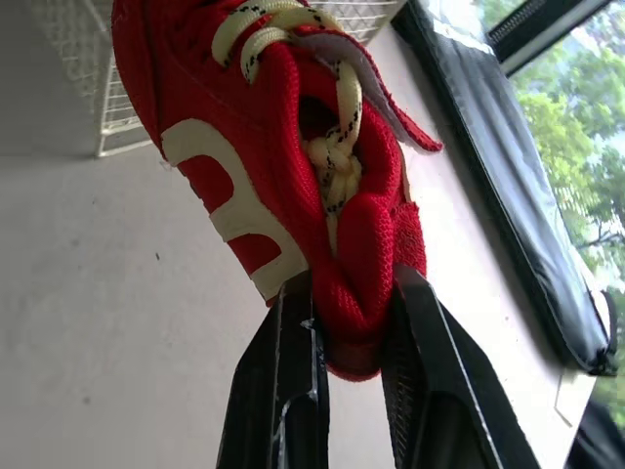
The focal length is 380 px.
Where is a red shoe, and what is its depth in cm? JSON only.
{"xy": [300, 195], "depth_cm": 8.4}
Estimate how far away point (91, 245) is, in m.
0.23
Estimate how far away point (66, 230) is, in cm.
22.6
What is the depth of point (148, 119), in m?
0.12
